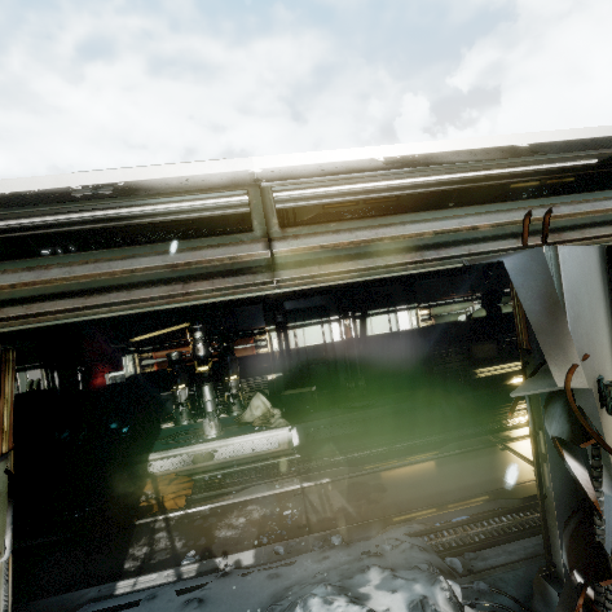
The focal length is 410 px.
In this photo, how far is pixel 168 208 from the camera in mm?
3780

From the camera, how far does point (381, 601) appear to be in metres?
3.34

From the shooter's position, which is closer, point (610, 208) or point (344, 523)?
point (610, 208)

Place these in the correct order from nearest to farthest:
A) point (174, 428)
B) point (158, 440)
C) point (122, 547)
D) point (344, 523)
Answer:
1. point (344, 523)
2. point (122, 547)
3. point (158, 440)
4. point (174, 428)

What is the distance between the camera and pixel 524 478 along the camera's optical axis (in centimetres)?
591

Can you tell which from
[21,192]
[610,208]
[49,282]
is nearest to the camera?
[49,282]

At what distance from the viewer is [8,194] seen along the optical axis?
485cm

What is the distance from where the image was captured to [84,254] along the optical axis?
284 cm

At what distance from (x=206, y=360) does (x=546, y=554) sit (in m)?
7.30

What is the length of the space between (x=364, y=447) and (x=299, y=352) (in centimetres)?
332

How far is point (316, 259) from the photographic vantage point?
2.71 m

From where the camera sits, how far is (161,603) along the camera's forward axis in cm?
468

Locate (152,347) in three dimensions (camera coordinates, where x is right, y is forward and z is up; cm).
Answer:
(-377, 1060, -101)

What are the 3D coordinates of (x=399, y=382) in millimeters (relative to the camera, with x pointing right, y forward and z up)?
(2509, 10921, -2030)

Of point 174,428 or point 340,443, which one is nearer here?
point 340,443

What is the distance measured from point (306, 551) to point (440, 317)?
7.45m

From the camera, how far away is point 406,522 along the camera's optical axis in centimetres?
531

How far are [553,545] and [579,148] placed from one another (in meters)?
4.84

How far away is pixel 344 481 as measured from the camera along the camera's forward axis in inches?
269

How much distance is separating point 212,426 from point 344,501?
3.80m

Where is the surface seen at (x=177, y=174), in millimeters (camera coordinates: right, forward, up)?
(-1575, 5261, 1646)

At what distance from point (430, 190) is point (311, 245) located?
2234 millimetres

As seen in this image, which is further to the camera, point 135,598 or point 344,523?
point 344,523
